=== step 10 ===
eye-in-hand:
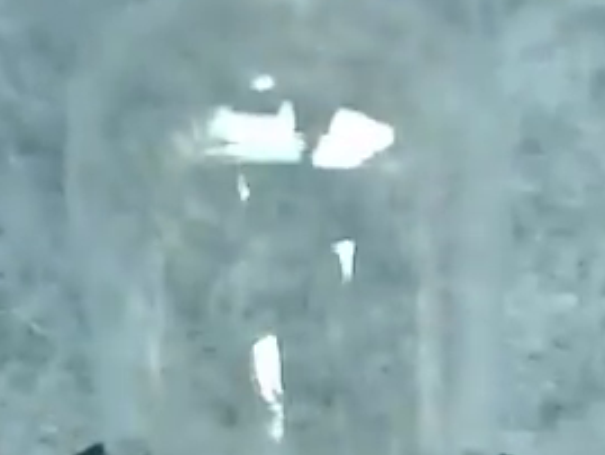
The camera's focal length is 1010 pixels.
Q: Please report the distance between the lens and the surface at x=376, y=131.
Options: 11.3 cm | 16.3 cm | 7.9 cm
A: 11.3 cm
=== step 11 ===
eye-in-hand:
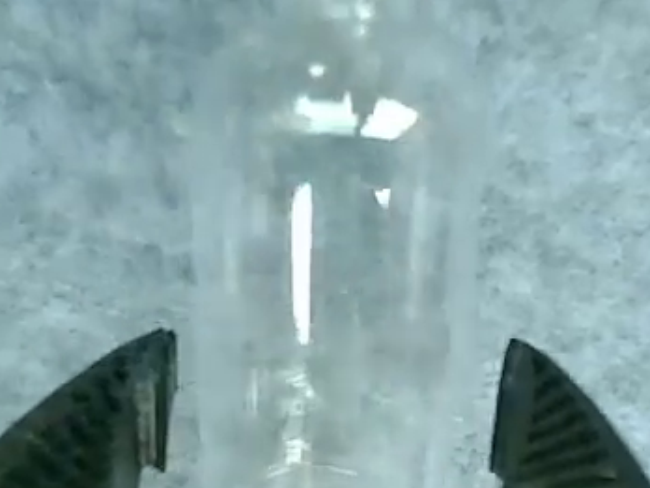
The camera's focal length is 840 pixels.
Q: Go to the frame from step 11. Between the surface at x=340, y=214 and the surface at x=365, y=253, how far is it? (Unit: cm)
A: 0.8 cm
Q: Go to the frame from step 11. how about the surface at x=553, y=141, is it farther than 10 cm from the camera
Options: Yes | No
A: Yes
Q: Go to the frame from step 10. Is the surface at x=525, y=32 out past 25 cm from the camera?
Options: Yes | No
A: No
